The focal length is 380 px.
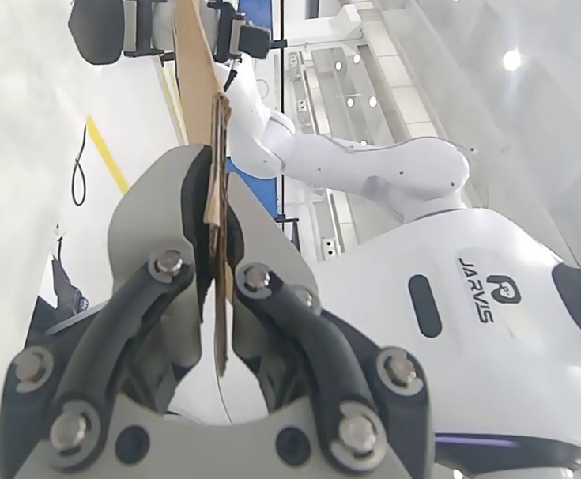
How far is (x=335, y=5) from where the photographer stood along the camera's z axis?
5.65 meters

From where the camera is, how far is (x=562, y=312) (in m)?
0.45

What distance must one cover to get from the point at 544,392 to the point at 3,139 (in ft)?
1.97

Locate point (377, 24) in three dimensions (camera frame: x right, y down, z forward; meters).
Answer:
(1.350, -3.229, 5.565)

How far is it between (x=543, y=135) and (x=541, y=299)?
4.18m

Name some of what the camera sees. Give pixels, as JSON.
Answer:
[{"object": "carton", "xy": [197, 32]}]

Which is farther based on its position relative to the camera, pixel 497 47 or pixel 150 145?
pixel 497 47

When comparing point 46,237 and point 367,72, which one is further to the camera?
point 367,72

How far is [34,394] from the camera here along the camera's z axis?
6.4 cm

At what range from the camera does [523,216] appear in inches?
165.18

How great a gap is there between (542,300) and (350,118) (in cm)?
574.1

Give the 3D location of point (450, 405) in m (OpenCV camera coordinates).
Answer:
(0.157, 0.162, 0.430)

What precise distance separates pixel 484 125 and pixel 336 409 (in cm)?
505.2

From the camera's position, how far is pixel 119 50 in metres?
0.26

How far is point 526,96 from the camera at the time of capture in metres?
3.92

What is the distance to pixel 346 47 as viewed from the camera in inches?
230.09

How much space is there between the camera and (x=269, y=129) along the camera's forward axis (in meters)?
0.56
